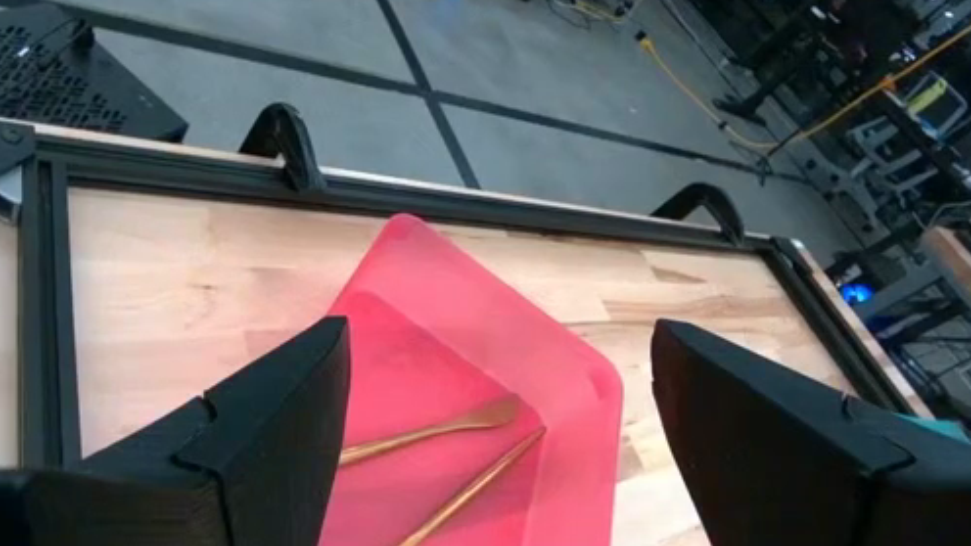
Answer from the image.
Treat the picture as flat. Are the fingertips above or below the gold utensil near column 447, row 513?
Above
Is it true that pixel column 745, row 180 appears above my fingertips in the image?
Yes
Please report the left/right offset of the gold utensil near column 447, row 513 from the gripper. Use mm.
8 millimetres left
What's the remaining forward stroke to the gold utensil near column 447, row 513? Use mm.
Approximately 177 millimetres
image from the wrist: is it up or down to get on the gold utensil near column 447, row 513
Down
